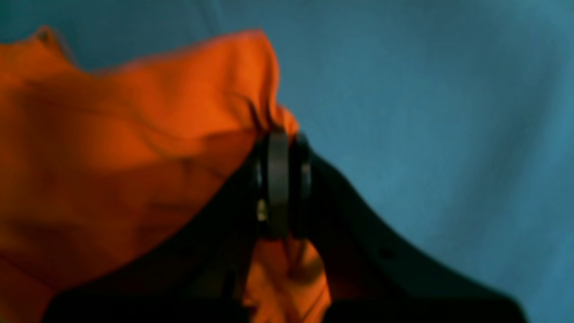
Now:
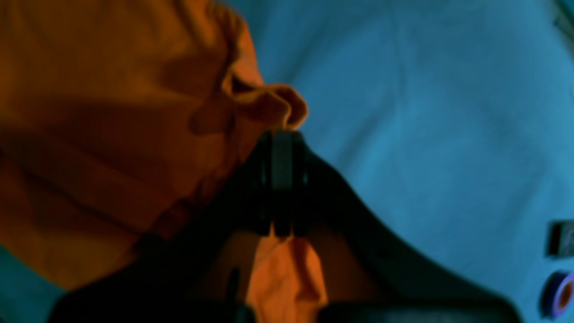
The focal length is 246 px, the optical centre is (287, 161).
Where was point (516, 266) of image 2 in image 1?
[516, 261]
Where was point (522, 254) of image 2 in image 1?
[527, 241]
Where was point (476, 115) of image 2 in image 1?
[372, 27]
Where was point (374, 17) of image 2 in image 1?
out of view
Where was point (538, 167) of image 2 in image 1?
[543, 81]
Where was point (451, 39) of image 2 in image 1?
out of view
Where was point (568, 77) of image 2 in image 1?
out of view
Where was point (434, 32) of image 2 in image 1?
out of view
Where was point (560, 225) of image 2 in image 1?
out of view
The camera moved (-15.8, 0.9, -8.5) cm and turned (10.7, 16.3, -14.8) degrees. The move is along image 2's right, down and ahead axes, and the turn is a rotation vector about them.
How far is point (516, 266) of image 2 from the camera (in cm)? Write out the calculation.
Same point in image 1: (516, 261)
Lens distortion: small
Without the rotation = (516, 261) rotated by (-10.7, -16.3, 14.8) degrees = (394, 339)
Shift in x = 394 - 516 = -122 px
Pixels from centre = 394 - 287 = 107 px
Depth = (focal length * move right - pixels from centre * move ahead) / shift = (246 * (-15.8) - 107 * (-8.5)) / (-122) = (-3886.8 - (-909.5)) / (-122) = -2977.3 / (-122) = 24.4 cm
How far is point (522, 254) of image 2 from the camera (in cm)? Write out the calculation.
Same point in image 1: (527, 241)
Lens distortion: small
Without the rotation = (527, 241) rotated by (-10.7, -16.3, 14.8) degrees = (404, 320)
Shift in x = 404 - 522 = -118 px
Pixels from centre = 404 - 287 = 117 px
Depth = (focal length * move right - pixels from centre * move ahead) / shift = (246 * (-15.8) - 117 * (-8.5)) / (-118) = (-3886.8 - (-994.5)) / (-118) = -2892.3 / (-118) = 24.5 cm
